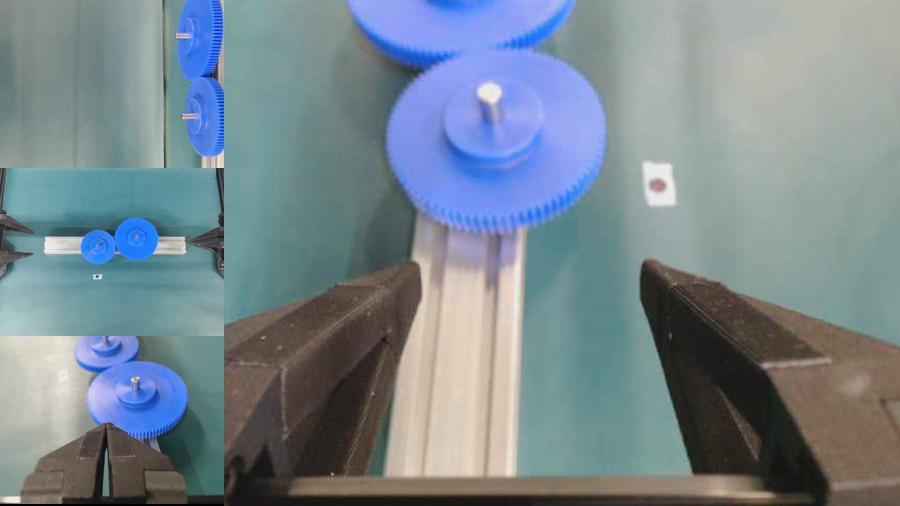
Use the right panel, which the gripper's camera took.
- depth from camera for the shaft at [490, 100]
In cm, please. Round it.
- Somewhere near 35 centimeters.
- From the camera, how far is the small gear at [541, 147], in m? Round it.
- Somewhere near 0.36 meters.
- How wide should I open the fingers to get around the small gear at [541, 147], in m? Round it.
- Somewhere near 0.12 meters.
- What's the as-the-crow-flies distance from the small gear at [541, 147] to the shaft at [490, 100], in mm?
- Roughly 38 millimeters in a straight line.
